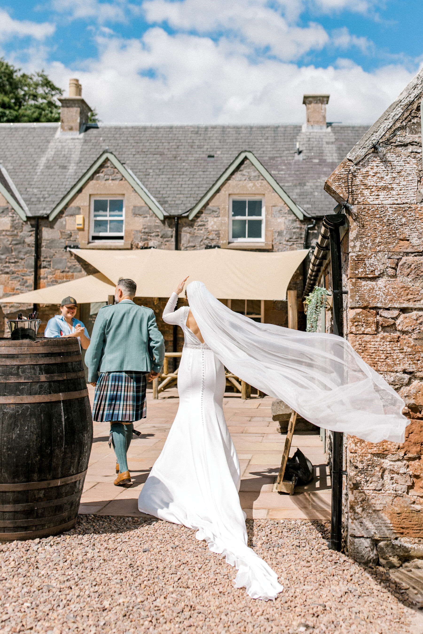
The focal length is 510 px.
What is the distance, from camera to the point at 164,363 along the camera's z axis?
11.3 meters

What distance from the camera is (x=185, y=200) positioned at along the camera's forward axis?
13281mm

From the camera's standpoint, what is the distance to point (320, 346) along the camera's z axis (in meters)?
3.30

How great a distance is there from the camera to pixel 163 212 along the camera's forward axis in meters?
12.9

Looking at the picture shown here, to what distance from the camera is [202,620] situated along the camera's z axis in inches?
95.3

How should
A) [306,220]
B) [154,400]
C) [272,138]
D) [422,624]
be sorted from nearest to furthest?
[422,624] < [154,400] < [306,220] < [272,138]

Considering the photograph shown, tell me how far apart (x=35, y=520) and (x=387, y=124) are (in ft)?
11.0

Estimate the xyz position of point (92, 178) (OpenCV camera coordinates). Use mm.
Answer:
(-3089, -3608, 13273)

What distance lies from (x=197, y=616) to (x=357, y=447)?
1342mm

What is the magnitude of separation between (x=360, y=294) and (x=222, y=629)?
78.5 inches

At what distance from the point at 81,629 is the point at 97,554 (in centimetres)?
77

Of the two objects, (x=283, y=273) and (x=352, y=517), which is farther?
(x=283, y=273)

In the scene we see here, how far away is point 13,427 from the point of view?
3119mm

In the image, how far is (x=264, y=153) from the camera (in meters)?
14.6

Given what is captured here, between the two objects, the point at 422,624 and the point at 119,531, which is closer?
the point at 422,624

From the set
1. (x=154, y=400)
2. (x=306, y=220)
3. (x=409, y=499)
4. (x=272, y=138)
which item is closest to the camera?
(x=409, y=499)

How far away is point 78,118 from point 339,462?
48.6 feet

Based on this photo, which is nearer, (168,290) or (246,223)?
(168,290)

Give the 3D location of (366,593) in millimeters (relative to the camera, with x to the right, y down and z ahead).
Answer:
(829, 1480, 2730)

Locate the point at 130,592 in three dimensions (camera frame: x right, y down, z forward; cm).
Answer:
(-42, 143, 264)

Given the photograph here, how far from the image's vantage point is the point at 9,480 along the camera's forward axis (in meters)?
3.09

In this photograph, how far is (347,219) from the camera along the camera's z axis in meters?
3.31

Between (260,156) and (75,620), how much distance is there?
44.7 ft
